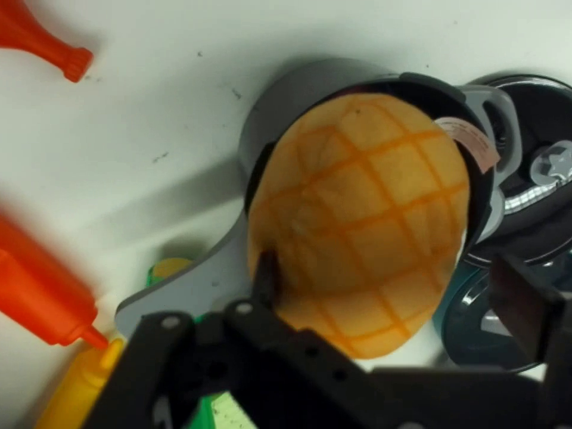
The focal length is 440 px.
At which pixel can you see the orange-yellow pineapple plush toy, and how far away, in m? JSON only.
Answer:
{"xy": [363, 179], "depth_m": 0.136}

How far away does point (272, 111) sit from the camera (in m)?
0.22

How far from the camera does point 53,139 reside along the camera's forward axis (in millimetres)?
244

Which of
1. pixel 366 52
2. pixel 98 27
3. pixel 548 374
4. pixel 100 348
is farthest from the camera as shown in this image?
pixel 100 348

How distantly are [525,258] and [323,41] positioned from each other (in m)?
0.18

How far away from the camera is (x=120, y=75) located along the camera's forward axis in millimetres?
235

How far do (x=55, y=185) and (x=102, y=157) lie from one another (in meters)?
0.03

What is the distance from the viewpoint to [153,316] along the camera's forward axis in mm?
113

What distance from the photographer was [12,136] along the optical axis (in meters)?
0.24

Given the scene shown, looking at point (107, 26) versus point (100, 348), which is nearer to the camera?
point (107, 26)

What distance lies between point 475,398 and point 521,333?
0.203 ft

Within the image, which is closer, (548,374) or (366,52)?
(548,374)

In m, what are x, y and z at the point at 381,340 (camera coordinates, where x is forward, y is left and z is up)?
(0.149, -0.033, -0.043)

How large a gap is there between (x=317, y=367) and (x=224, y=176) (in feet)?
0.62

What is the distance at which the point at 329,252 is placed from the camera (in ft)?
0.45

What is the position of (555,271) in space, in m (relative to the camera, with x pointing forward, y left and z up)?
(0.292, -0.184, -0.039)

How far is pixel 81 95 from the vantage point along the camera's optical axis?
236 mm

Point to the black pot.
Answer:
(298,98)

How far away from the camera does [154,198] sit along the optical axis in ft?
0.87
